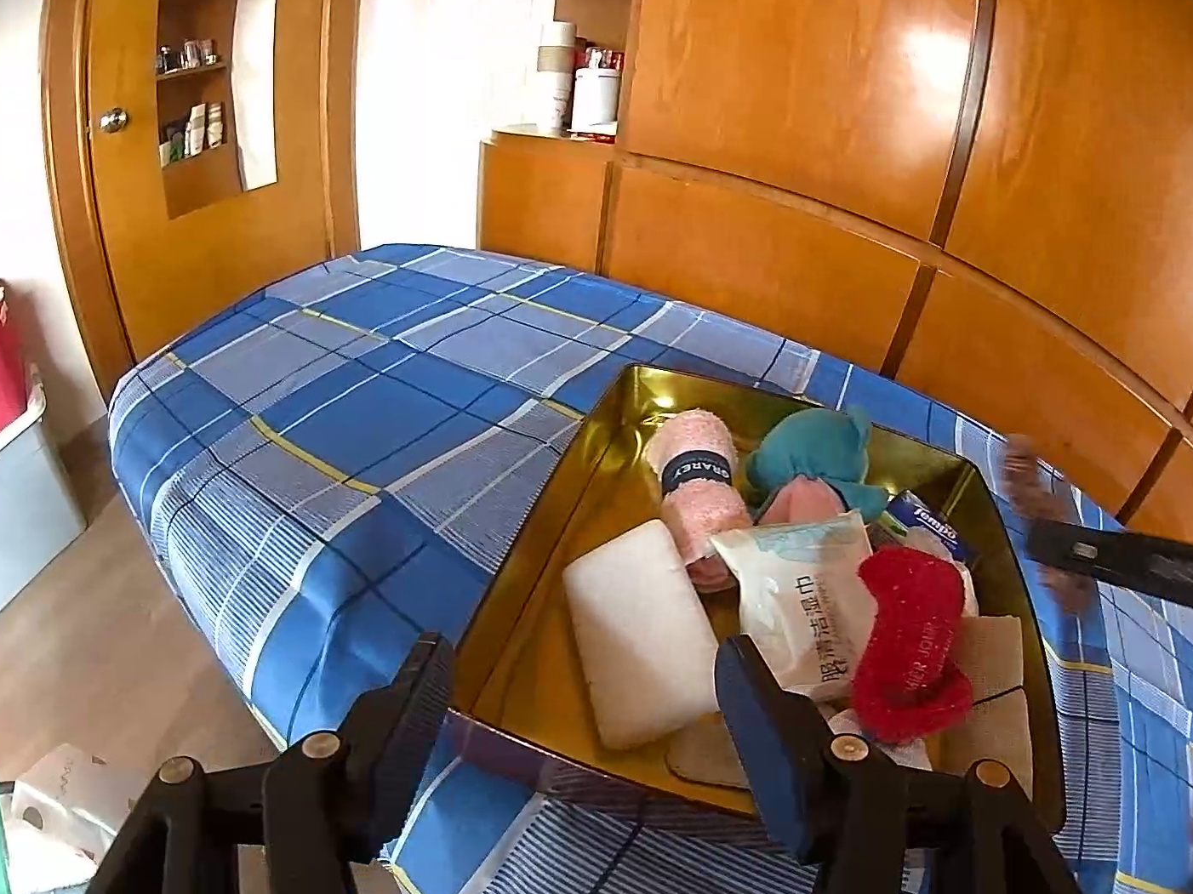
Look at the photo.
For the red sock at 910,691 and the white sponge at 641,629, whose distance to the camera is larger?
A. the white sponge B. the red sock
A
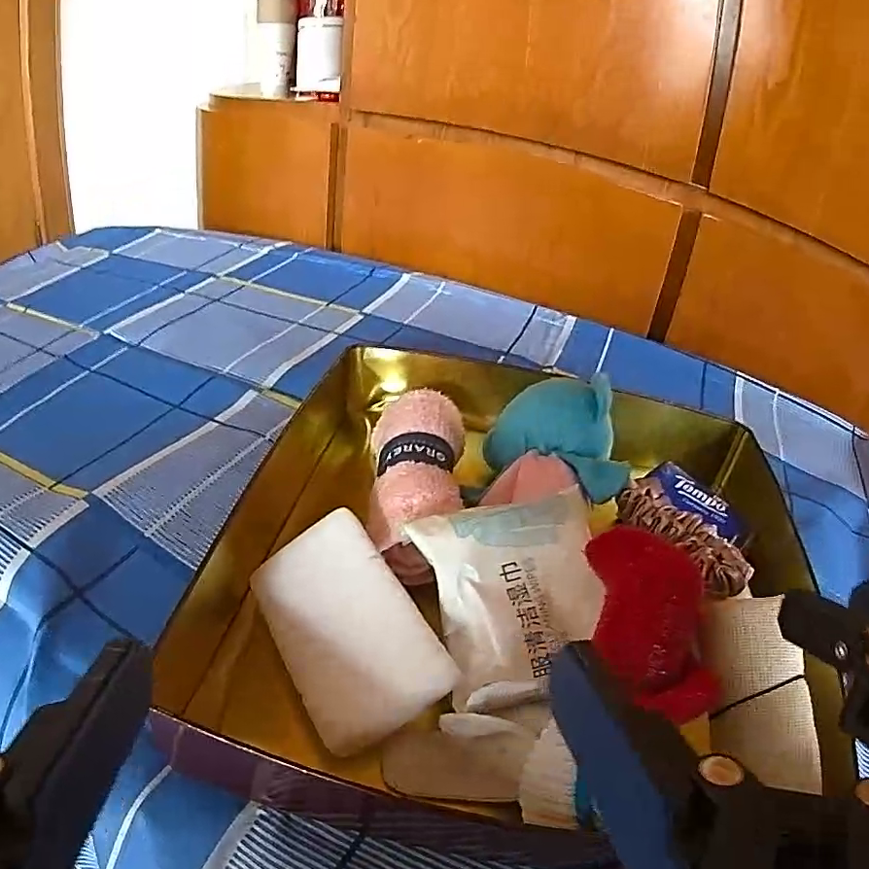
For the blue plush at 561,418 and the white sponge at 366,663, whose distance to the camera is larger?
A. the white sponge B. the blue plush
B
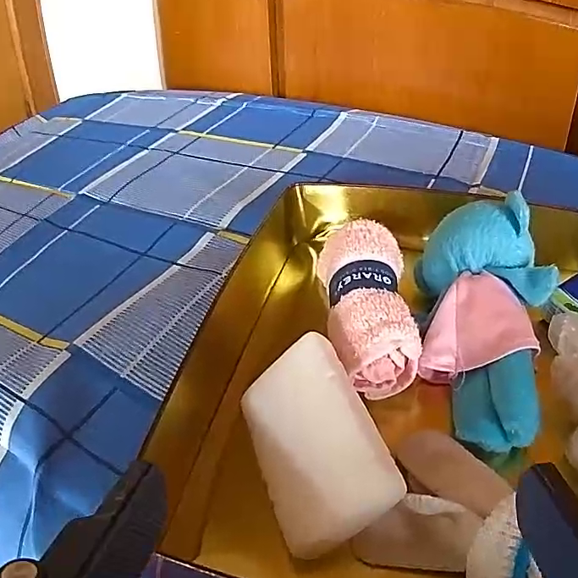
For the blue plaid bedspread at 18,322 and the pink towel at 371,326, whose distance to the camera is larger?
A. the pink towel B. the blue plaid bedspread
B
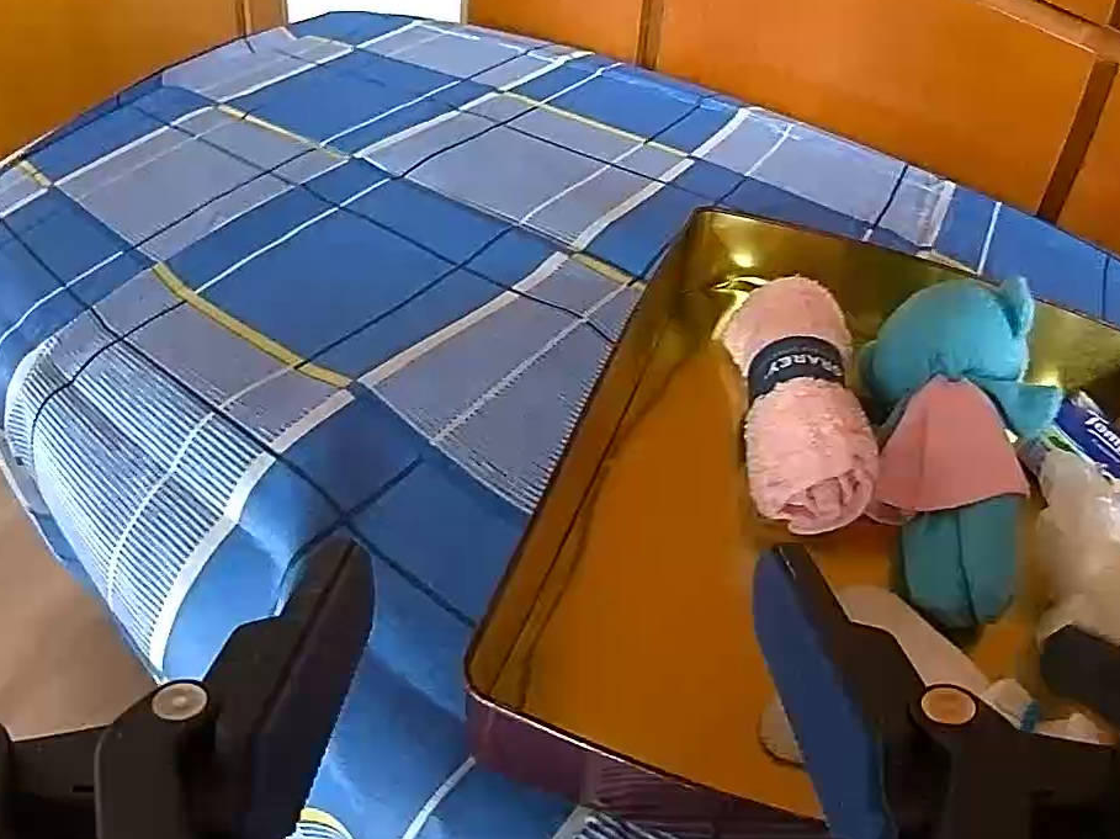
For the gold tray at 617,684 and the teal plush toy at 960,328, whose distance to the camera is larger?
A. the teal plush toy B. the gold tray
A
